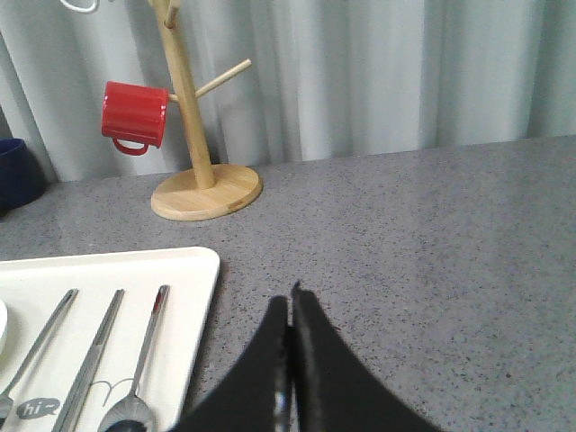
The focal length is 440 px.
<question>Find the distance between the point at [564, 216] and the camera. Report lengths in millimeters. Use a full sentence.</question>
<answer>The range from the camera to the point at [564, 216] is 474 mm.</answer>
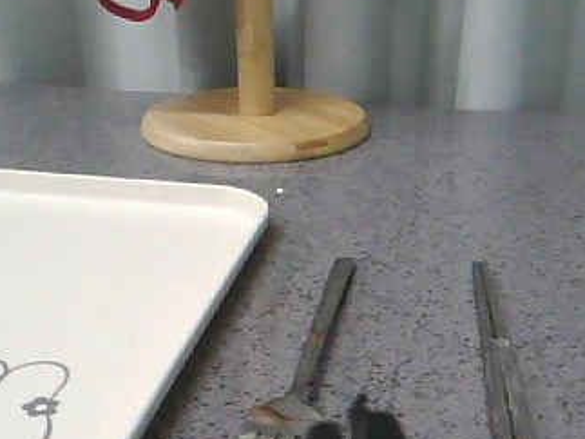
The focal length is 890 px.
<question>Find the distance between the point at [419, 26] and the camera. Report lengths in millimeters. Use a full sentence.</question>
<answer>The range from the camera to the point at [419, 26] is 654 mm.</answer>
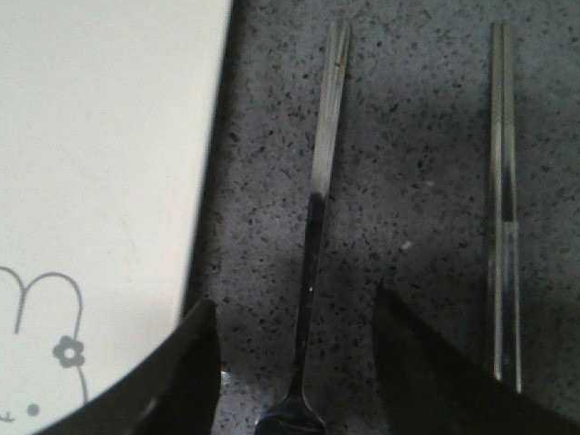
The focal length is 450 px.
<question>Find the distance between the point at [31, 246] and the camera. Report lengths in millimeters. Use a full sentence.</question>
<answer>The range from the camera to the point at [31, 246] is 171 mm.</answer>
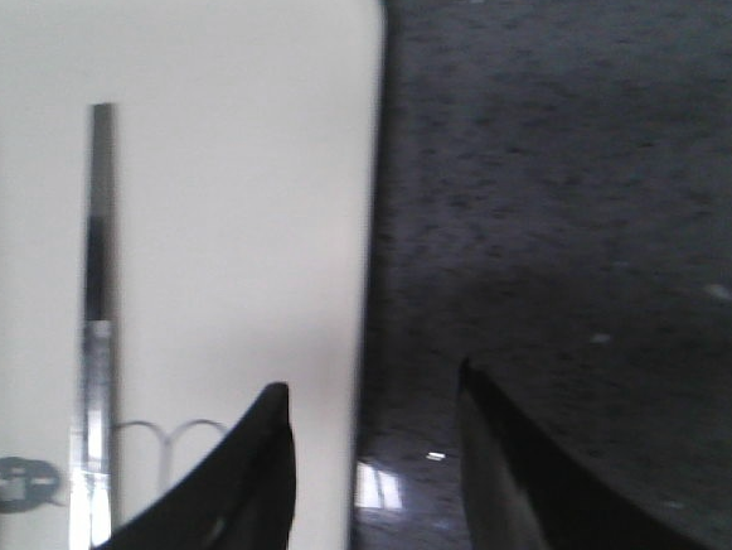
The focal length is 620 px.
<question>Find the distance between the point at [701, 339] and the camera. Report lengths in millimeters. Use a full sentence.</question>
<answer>The range from the camera to the point at [701, 339] is 194 mm.</answer>
